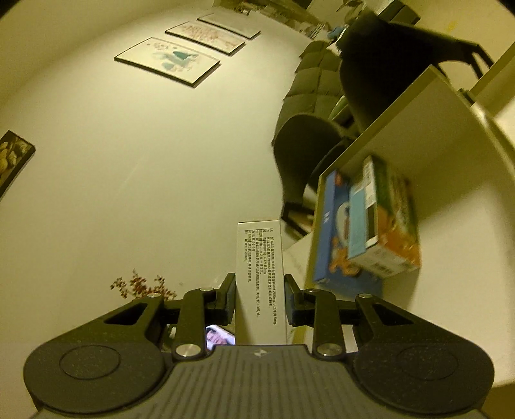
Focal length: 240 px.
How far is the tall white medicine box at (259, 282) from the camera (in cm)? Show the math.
True size ≈ 2.3 cm
Edge pixels: (236, 284), (283, 281)
Size in the image = √((283 - 236)² + (284 - 281)²) = 47 px
Distance from the camera = focal length × true size / size in the image = 240 × 2.3 / 47 = 11.7 cm
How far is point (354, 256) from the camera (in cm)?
26.8
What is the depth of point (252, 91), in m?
1.59
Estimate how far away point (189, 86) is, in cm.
136.0
